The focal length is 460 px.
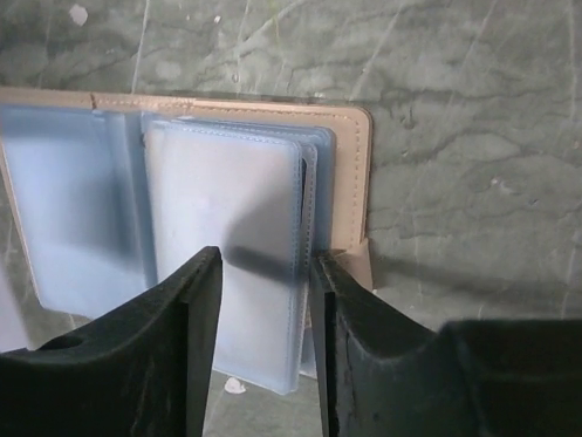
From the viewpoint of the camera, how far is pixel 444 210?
139 mm

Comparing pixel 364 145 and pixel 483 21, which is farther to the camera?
pixel 364 145

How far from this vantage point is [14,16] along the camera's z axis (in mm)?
167

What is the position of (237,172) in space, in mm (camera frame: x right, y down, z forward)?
(-17, -15, 146)

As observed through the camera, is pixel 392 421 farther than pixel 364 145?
No

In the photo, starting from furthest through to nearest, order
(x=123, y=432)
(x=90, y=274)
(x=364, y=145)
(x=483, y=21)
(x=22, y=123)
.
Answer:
1. (x=90, y=274)
2. (x=22, y=123)
3. (x=364, y=145)
4. (x=483, y=21)
5. (x=123, y=432)

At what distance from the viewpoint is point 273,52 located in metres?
0.14

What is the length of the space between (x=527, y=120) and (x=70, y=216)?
168 mm

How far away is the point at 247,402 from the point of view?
20.4 centimetres

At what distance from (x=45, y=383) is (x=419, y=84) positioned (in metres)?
0.12

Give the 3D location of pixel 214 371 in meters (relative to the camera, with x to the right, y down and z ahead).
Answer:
(-0.034, 0.067, 0.204)

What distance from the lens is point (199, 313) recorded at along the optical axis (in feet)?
0.37

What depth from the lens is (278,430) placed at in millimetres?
204

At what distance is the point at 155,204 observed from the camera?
0.17 metres

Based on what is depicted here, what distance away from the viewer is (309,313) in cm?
16.5

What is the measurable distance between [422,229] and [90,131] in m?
0.12

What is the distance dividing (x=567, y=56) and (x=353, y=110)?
0.06 m

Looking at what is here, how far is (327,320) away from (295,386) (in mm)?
88

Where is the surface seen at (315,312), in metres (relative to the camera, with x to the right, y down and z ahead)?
(0.007, 0.027, 0.136)

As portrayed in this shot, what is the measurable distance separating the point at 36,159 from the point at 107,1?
7.0cm

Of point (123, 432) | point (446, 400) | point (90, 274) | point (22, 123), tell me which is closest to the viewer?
point (446, 400)

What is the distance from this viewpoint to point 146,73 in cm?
15.7
